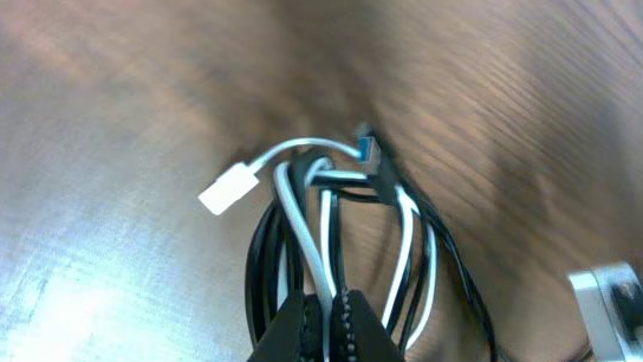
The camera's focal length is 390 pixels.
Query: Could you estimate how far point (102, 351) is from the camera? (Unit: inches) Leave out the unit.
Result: 7.1
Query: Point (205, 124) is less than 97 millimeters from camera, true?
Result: No.
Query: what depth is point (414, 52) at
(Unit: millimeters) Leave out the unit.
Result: 230
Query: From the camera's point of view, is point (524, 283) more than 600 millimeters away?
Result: No.
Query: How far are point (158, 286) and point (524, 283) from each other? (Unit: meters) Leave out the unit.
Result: 0.231
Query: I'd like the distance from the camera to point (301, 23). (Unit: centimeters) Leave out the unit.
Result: 20.8
